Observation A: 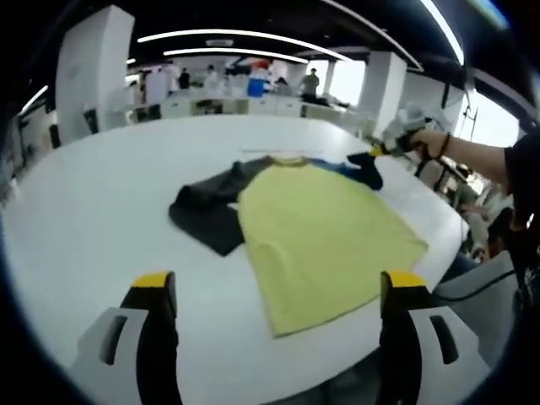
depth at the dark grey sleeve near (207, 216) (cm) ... 29
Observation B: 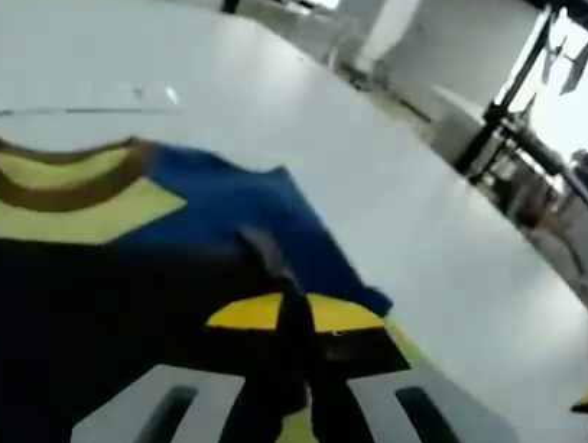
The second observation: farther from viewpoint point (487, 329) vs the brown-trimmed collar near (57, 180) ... point (487, 329)
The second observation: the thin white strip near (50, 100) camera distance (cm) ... 20
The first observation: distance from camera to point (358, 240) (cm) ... 30
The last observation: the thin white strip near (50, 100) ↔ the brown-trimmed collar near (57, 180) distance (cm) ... 12
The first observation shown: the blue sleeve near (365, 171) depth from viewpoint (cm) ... 47
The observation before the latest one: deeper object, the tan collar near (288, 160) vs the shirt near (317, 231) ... tan collar
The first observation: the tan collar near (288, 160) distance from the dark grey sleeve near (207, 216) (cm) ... 31
